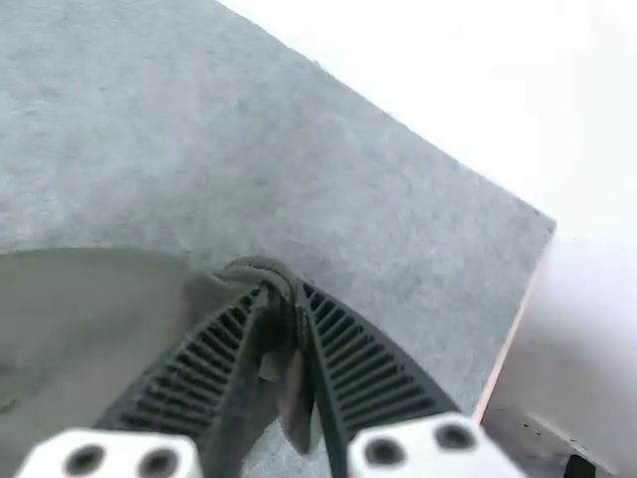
- Where along the depth axis is point <169, 203>, counting from the camera? No need to be exact.
- 32cm.
- Is point <353, 375> more remote from the camera than point <450, 321>? Answer yes or no.
- No.
- Which is further into the scene, point <16, 208> or point <175, 414>?
- Point <16, 208>.
- Report the depth value at point <346, 77>. No need to be exact.
- 40cm.
- How far apart are point <450, 321> and point <175, 414> in real space, point to point? No need to be exact.
- 28cm.
- distance from point <335, 149> to point <16, 208>? No need to be exact.
- 23cm.
